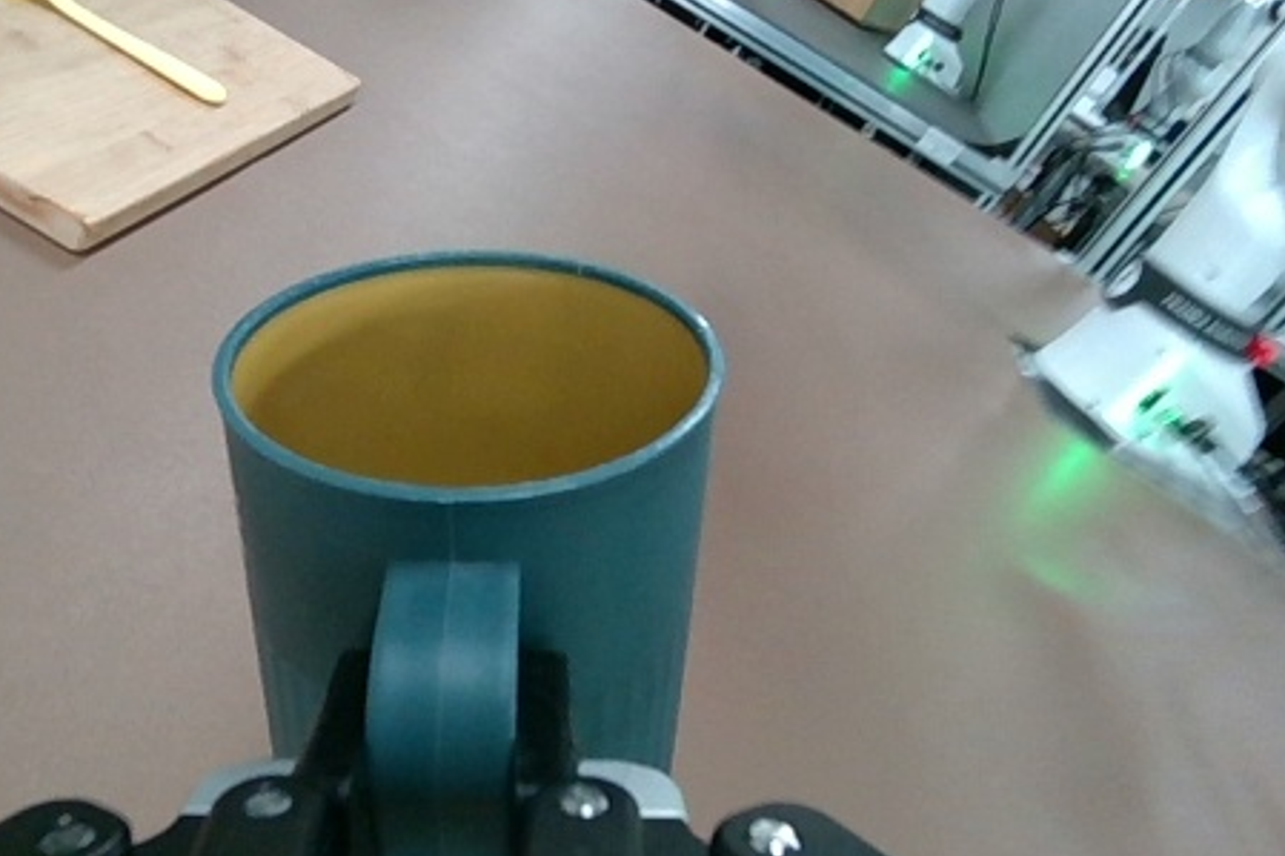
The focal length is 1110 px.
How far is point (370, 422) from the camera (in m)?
0.20
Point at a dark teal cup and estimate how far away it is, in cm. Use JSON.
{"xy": [467, 433], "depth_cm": 21.1}
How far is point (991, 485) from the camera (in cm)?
78.9
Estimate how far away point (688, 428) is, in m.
0.15
